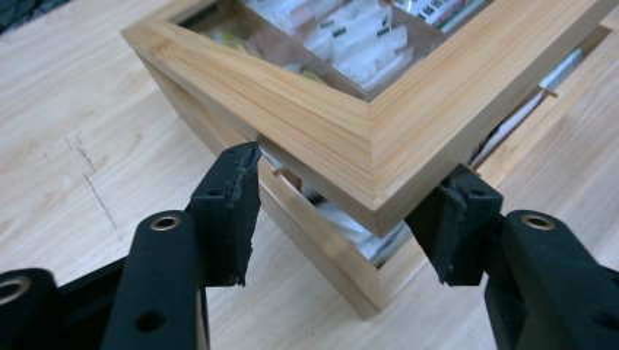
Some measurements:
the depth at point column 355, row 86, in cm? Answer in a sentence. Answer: Relative to the camera, point column 355, row 86 sits at a depth of 18.5 cm.
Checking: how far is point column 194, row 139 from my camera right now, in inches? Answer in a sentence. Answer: Along the camera's viewing axis, point column 194, row 139 is 10.5 in out.
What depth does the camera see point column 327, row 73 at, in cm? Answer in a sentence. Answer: In camera coordinates, point column 327, row 73 has a depth of 19.5 cm.
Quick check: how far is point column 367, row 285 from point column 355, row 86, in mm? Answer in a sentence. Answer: The straight-line distance between point column 367, row 285 and point column 355, row 86 is 111 mm.
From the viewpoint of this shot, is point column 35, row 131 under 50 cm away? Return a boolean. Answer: true
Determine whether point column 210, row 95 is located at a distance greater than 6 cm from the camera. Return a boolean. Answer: true
